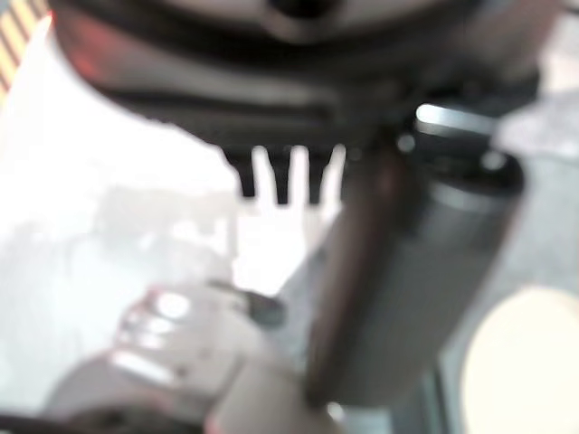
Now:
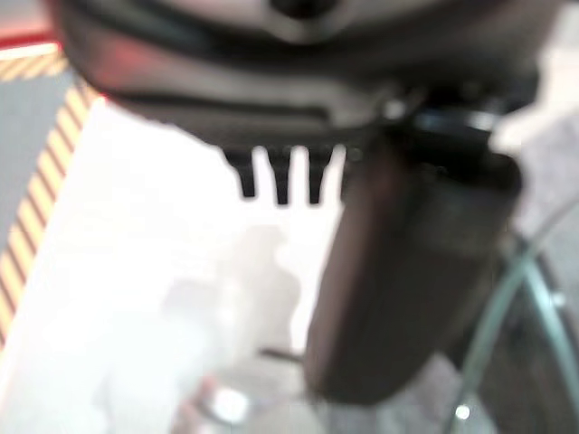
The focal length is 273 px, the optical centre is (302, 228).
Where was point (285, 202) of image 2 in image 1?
on the gripper
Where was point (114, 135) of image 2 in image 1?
[35, 33]
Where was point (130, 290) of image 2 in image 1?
[56, 206]
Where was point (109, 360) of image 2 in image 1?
[35, 272]
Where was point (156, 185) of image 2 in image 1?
[85, 98]
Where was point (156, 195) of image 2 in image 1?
[85, 109]
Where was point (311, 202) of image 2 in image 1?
on the gripper
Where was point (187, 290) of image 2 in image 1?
[119, 212]
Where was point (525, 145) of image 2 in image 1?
hidden
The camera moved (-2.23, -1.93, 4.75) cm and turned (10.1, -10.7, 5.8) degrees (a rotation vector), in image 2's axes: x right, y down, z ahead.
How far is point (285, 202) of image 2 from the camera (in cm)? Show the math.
In image 1: it moves with the camera, so can't triangulate
Estimated depth ~ 20.6 cm
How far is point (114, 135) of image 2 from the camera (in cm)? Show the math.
In image 1: (35, 33)
Lens distortion: too large to triangulate
Estimated depth ~ 53.9 cm
